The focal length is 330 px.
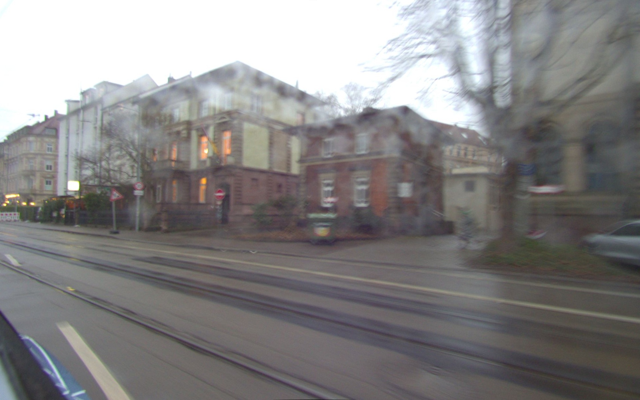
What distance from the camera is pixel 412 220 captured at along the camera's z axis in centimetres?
2127

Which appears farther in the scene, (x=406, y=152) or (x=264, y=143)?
(x=264, y=143)

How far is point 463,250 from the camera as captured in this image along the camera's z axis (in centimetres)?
1281

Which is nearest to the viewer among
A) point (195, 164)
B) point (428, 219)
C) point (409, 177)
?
point (428, 219)

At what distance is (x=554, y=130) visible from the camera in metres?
15.4

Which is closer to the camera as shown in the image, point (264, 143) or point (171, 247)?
point (171, 247)

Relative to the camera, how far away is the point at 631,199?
1326cm

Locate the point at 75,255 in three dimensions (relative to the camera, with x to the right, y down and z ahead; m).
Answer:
(-7.89, 1.81, 10.96)

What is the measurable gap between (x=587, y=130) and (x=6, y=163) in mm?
99525

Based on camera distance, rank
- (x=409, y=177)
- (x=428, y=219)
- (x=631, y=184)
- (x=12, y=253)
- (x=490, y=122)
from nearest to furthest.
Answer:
(x=490, y=122), (x=12, y=253), (x=631, y=184), (x=428, y=219), (x=409, y=177)

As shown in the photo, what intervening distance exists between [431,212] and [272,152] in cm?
1570

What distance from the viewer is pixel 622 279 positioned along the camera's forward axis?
26.7 ft

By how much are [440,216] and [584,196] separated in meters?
11.9

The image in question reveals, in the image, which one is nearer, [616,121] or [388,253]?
[388,253]

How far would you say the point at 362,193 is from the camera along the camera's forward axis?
69.2ft

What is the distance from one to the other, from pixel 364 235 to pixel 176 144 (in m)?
18.5

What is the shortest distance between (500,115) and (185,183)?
27.1 meters

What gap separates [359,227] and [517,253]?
872cm

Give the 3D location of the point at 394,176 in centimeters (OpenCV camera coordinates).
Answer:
(470, -127, 1958)

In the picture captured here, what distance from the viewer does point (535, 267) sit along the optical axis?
363 inches

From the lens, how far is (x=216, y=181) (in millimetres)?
28335

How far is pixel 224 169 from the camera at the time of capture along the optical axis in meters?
27.4

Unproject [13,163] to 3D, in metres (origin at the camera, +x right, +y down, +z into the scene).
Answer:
(-63.19, -7.12, 69.78)
